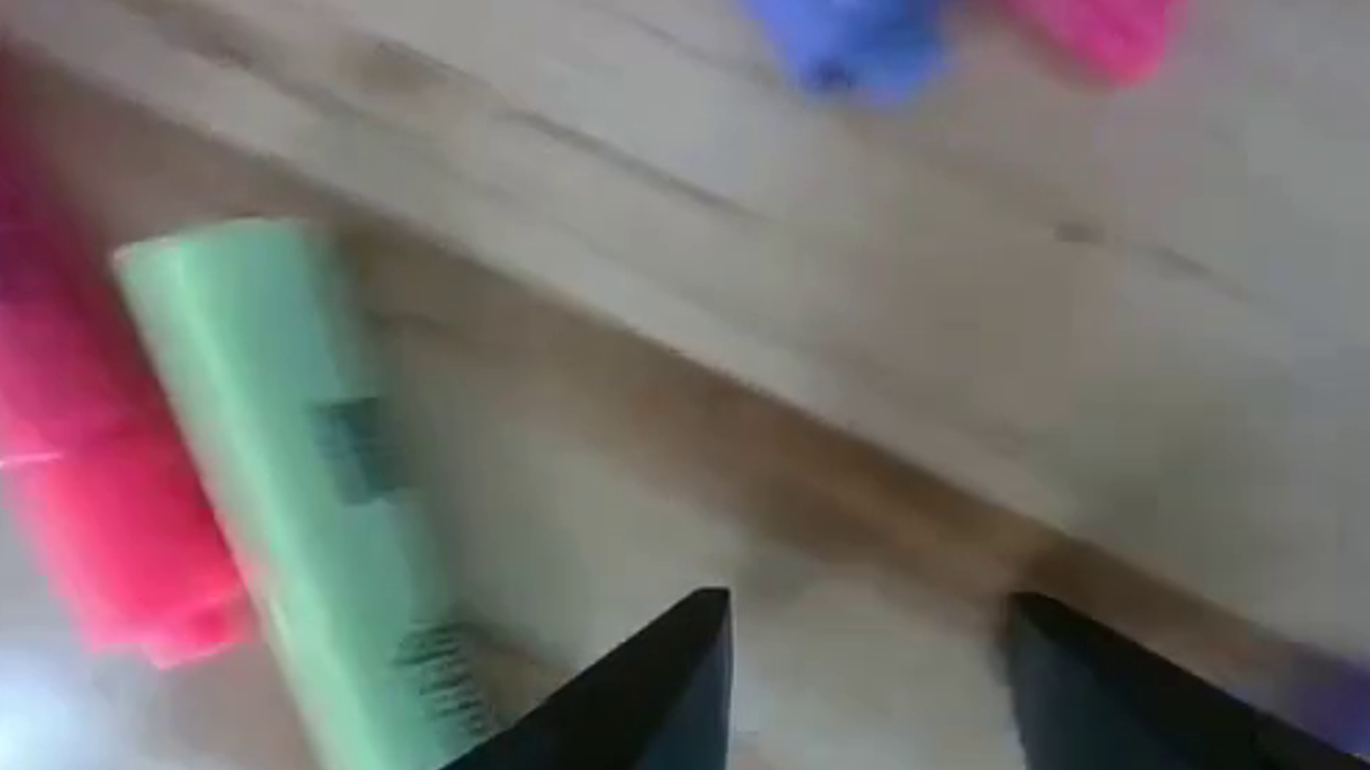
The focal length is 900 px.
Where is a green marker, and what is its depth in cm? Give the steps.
Position in the image: (232, 284)
Opposite edges: (230, 534), (398, 467)
Apparent size = sqrt((398 - 230)^2 + (534 - 467)^2) = 181 px
True size ≈ 2.1 cm
Depth = focal length * true size / apparent size = 900 * 2.1 / 181 = 10.4 cm
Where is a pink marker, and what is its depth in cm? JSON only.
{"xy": [29, 346], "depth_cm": 10.8}
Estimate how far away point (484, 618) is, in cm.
12.1
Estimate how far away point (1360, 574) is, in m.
0.099
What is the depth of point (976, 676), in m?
0.110
